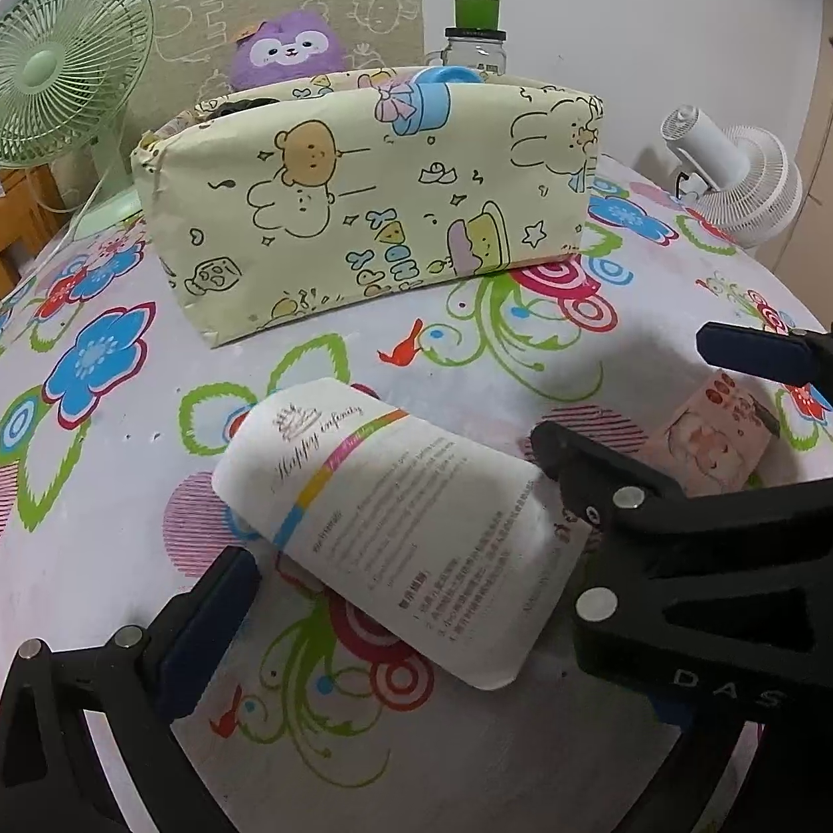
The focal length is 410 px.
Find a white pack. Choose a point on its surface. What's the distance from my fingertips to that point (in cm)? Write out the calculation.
Where the fingertips would meet: at (422, 540), depth ≈ 13.1 cm
White pack: at (393, 521), depth ≈ 10.9 cm
Ahead = object depth - fingertip depth = 10.9 - 13.1 = -2.2 cm
Right of the fingertips ≈ -0.8 cm
Down from the fingertips ≈ -1.1 cm
Distance = √(ahead² + right² + down²) = √((-2.2)² + (-0.8)² + (-1.1)²) = 2.6 cm
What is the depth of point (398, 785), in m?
0.08
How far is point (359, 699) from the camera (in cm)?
9.3
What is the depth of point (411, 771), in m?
0.08
